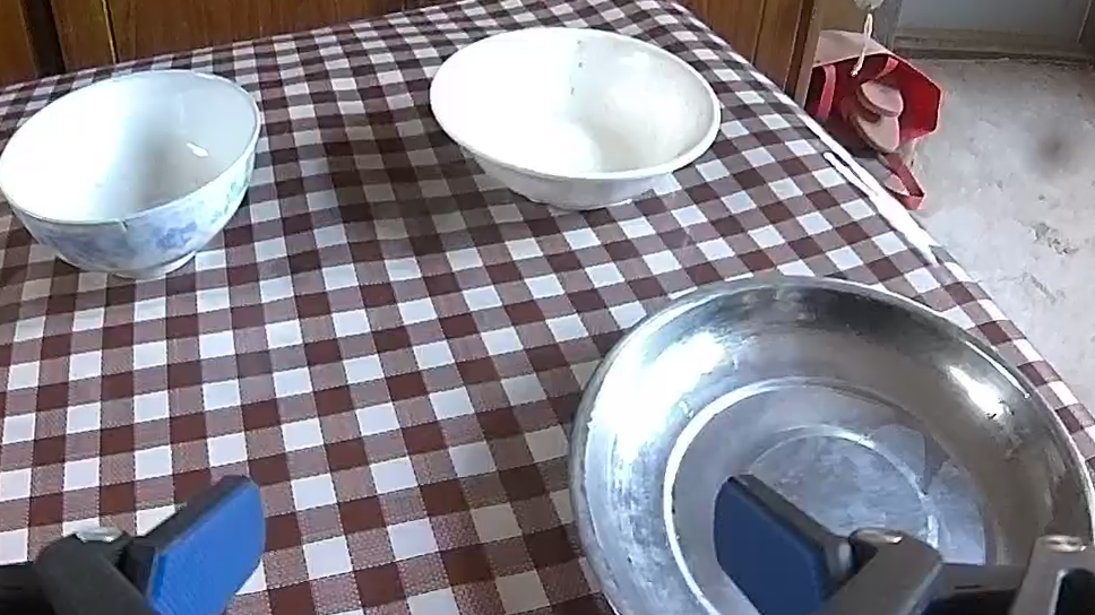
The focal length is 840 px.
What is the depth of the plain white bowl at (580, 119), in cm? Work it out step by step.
Real size ≈ 14.6 cm
Opposite edges: (437, 118), (718, 118)
Size in the image = 718 - 437 = 281 px
Depth = focal length * real size / size in the image = 840 * 14.6 / 281 = 43.6 cm
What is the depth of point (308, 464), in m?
0.309
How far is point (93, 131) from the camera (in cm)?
39.4
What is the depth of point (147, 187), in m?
0.411
